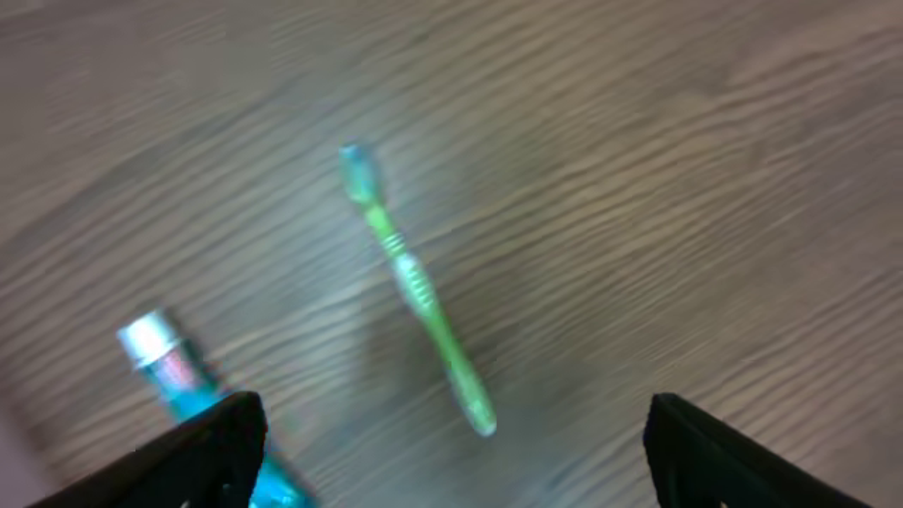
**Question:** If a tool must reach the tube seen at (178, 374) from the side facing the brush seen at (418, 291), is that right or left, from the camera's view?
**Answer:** Right.

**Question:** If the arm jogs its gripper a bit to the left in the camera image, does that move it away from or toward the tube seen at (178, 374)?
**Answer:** Toward.

